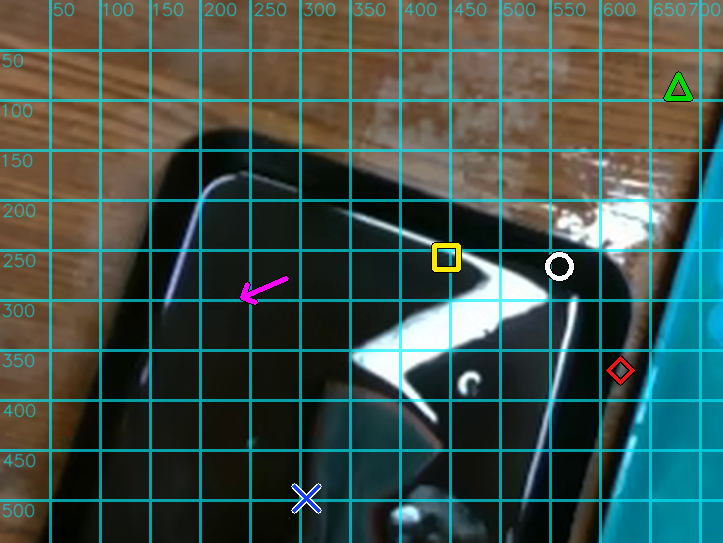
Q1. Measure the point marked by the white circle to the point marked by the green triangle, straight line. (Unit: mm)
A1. 103 mm

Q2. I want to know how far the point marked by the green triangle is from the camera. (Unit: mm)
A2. 439 mm

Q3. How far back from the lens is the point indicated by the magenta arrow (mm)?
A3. 413 mm

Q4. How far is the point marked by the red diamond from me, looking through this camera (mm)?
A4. 422 mm

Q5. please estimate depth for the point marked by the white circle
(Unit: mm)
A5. 422 mm

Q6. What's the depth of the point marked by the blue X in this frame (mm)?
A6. 407 mm

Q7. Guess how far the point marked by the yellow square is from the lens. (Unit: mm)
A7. 420 mm

